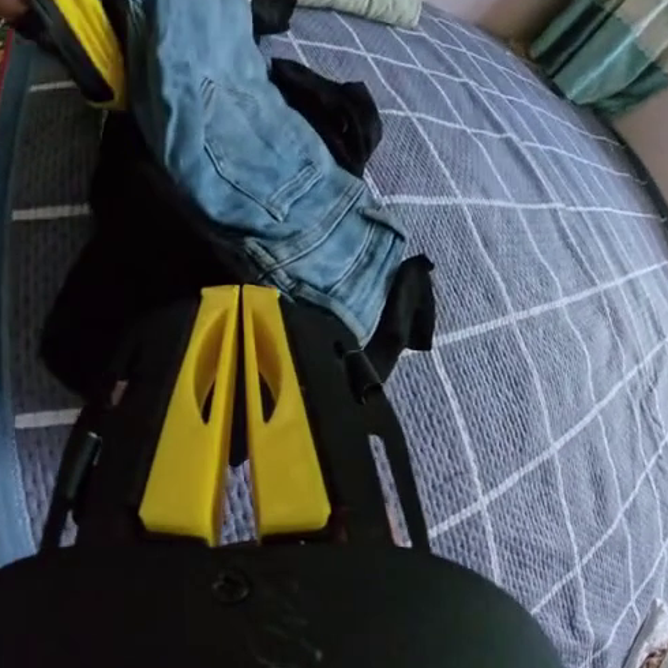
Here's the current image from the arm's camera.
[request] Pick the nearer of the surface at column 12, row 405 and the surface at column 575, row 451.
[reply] the surface at column 12, row 405
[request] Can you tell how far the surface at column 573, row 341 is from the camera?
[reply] about 595 mm
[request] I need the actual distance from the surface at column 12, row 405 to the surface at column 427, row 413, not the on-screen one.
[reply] about 390 mm
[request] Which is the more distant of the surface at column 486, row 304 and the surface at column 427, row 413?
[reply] the surface at column 486, row 304
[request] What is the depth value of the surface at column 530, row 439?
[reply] about 476 mm
